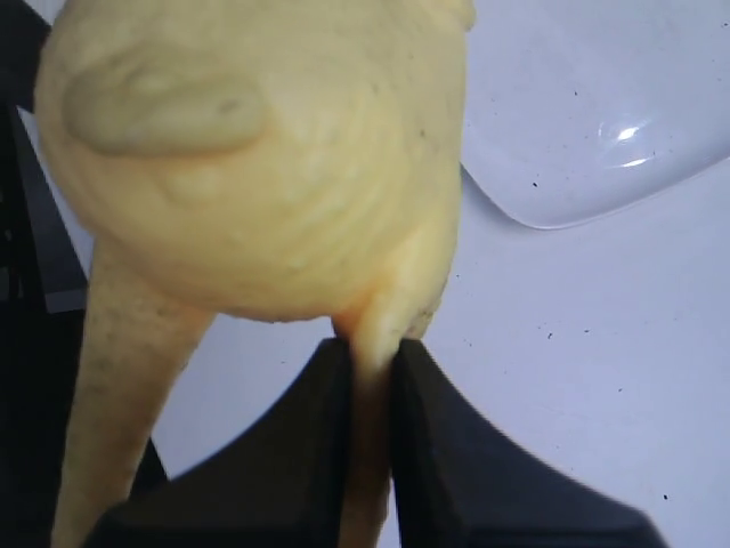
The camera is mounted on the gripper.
Query: Depth to the spot at (x=521, y=498), please.
Result: 6.0cm
Query: How far back from the lens is the plate located at (x=593, y=127)?
Result: 36.7cm
Query: From where the camera is, is the spot at (x=565, y=297) the more distant one compared to the spot at (x=480, y=477)?
Result: yes
Query: what is distance between the plate located at (x=593, y=127) and the spot at (x=179, y=457)
Result: 33.1cm
Query: Estimate the camera's range to the spot at (x=179, y=457).
Result: 34.0cm
Query: distance from camera to the spot at (x=615, y=226)?
Result: 35.9cm
Query: depth from camera for the spot at (x=639, y=201)
Result: 35.8cm
